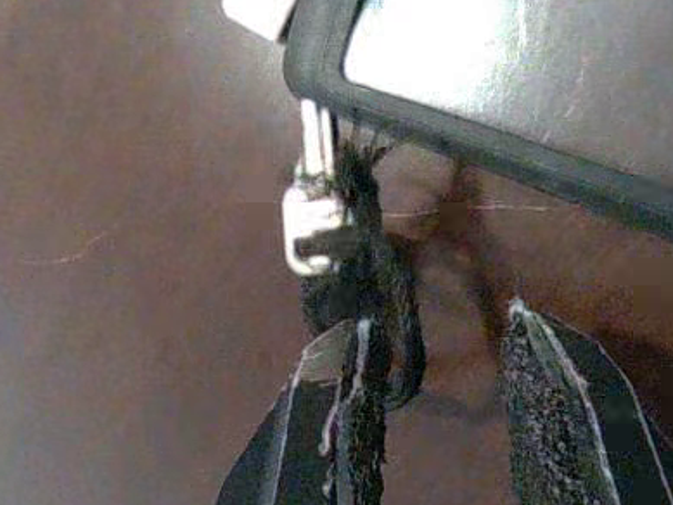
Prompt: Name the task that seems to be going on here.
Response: gripping or handling a dark strap

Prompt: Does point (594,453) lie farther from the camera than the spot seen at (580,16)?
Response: No.

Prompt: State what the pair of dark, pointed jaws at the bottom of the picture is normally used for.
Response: gripping and picking up objects

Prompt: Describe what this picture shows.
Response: Two dark gripper fingers reach in from the bottom toward a fuzzy black strap with a shiny metal fitting, next to a dark-edged object with a bright, pale inside on a brown surface.

